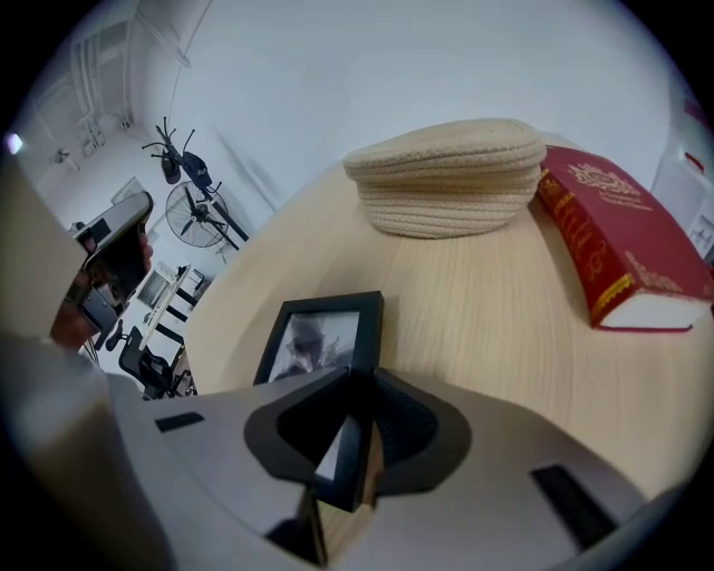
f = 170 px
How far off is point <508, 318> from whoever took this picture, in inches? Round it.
It's 4 inches away.
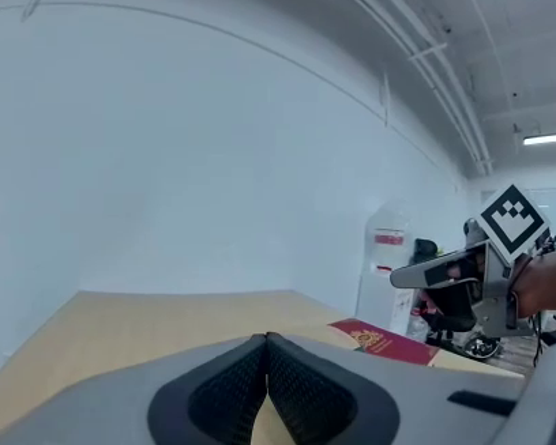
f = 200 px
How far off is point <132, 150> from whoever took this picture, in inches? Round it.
It's 26 inches away.
